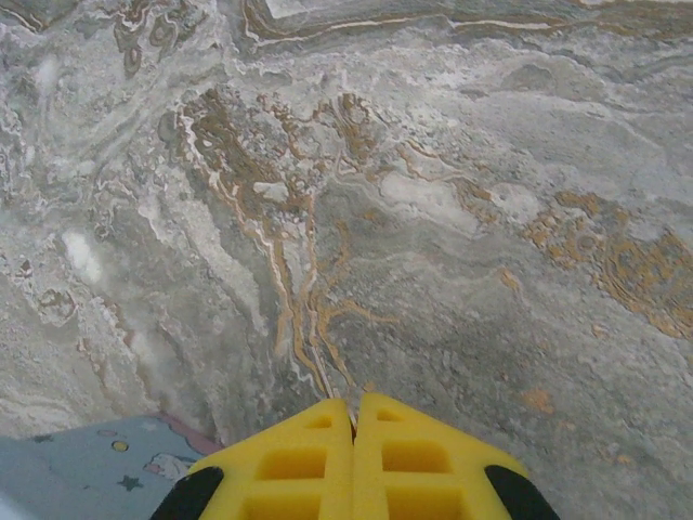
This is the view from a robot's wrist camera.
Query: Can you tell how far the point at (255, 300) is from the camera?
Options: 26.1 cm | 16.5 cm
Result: 16.5 cm
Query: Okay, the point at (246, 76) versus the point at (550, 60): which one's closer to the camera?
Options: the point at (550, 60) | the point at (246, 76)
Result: the point at (550, 60)
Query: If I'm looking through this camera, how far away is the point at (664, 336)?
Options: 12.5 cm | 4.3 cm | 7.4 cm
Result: 12.5 cm
